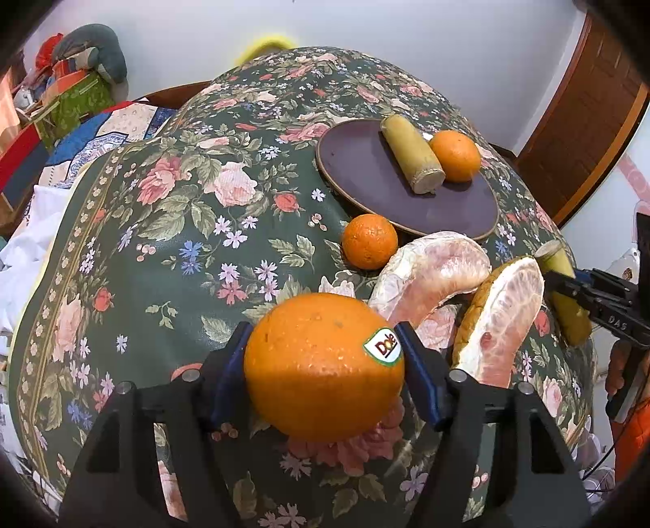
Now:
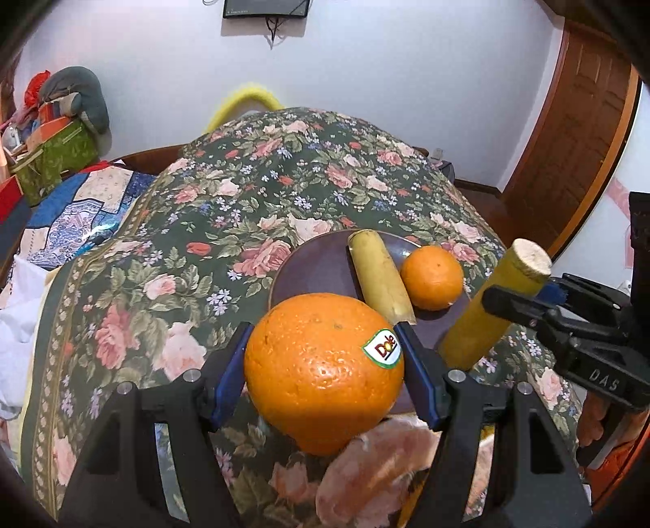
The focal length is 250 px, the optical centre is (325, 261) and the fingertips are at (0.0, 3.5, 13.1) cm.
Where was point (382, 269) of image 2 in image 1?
[413, 137]
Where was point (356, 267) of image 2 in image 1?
[390, 138]
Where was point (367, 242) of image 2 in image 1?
[398, 121]
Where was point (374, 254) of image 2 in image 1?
[405, 128]
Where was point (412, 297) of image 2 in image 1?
[441, 161]
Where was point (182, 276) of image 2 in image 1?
[234, 137]
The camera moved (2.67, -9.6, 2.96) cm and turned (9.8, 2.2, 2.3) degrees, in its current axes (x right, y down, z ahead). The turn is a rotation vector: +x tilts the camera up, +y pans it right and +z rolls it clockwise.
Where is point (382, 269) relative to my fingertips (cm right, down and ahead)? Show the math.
Same point in image 1: (413, 137)
Lens distortion: too large to triangulate
Depth by eye ≈ 21.0 cm
Right of the camera = (x - centre x) × depth / focal length = (382 - 325) × 21.0 / 250 = 4.8 cm
Down from the camera = (y - centre y) × depth / focal length = (269 - 261) × 21.0 / 250 = 0.7 cm
From the fingertips = (right, down, depth) - fingertips = (4.8, 0.7, 21.0) - (0.0, 3.5, 13.1) = (4.8, -2.8, 7.9) cm
Would the fingertips close on that exact spot? no
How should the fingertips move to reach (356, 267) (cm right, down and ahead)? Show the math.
Same point in image 1: (390, 138)
Lens distortion: too large to triangulate
Depth by eye ≈ 22.8 cm
Right of the camera = (x - centre x) × depth / focal length = (356 - 325) × 22.8 / 250 = 2.8 cm
Down from the camera = (y - centre y) × depth / focal length = (267 - 261) × 22.8 / 250 = 0.5 cm
From the fingertips = (right, down, depth) - fingertips = (2.8, 0.5, 22.8) - (0.0, 3.5, 13.1) = (2.8, -3.0, 9.7) cm
Would the fingertips close on that exact spot? no
